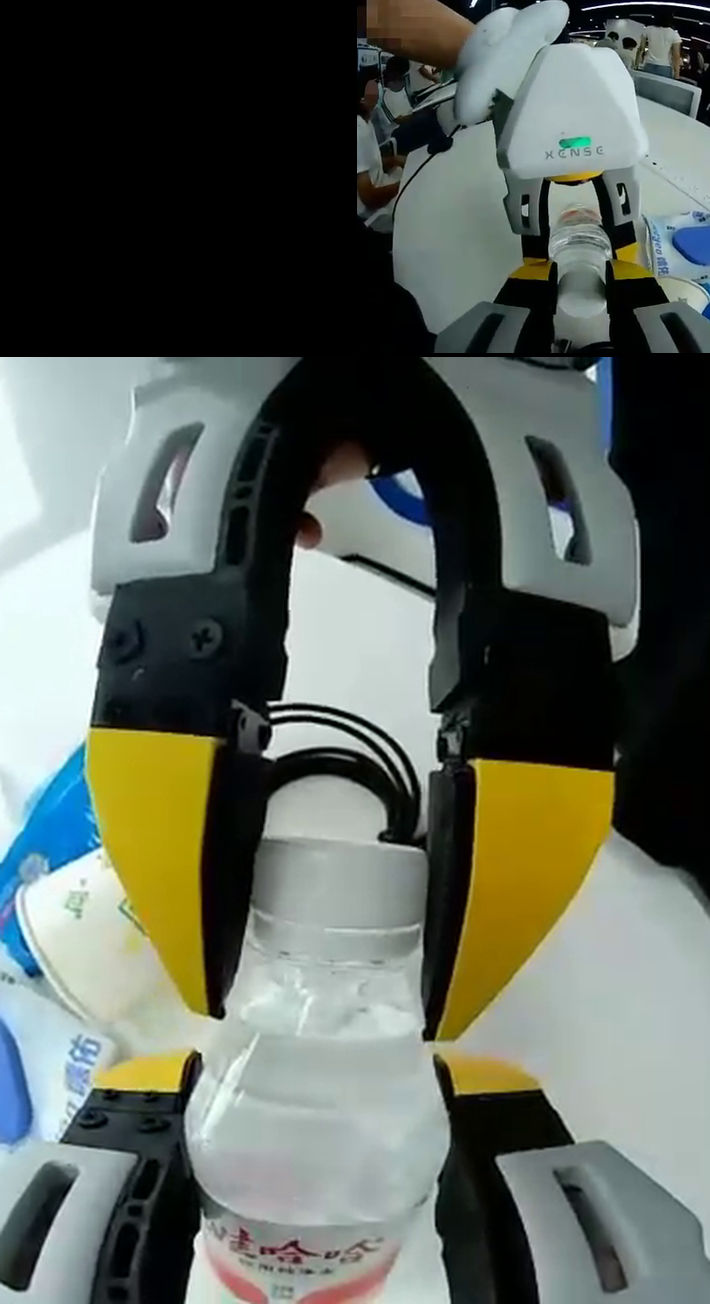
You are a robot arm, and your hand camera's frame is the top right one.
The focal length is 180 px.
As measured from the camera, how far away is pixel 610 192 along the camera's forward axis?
0.397 ft

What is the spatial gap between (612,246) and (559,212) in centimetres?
17.1

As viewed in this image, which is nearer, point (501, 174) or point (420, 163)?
point (501, 174)

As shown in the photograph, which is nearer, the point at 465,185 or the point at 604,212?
the point at 604,212

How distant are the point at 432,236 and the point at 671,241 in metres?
0.400

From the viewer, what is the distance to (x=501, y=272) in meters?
0.230

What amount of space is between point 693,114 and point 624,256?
100.5 centimetres

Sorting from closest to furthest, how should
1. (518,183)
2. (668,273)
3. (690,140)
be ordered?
(518,183) < (668,273) < (690,140)

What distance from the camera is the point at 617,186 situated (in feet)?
0.393

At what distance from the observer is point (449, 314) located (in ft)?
0.594

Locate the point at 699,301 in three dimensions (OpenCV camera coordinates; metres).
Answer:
(0.152, 0.127, 0.092)

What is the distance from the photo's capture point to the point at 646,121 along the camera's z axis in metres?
0.575

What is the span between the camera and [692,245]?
185 millimetres

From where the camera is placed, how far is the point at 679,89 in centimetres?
65.1

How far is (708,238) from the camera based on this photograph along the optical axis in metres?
0.182

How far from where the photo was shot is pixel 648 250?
0.653ft

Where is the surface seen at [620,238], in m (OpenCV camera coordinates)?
(0.067, 0.050, 0.129)

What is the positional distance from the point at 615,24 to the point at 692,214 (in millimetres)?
5322

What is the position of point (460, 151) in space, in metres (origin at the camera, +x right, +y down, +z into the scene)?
(-0.216, -0.071, 0.509)

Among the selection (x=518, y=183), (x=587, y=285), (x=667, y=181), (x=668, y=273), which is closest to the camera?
(x=587, y=285)

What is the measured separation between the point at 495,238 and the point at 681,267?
0.280 m

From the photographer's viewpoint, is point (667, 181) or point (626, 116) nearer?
point (626, 116)

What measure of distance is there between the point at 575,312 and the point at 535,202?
0.080 meters
